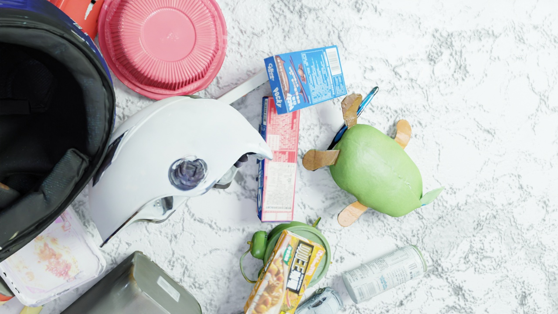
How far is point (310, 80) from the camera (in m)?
0.614
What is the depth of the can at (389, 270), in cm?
73.6
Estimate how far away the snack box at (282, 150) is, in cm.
66.6
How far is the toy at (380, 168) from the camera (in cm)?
68.4
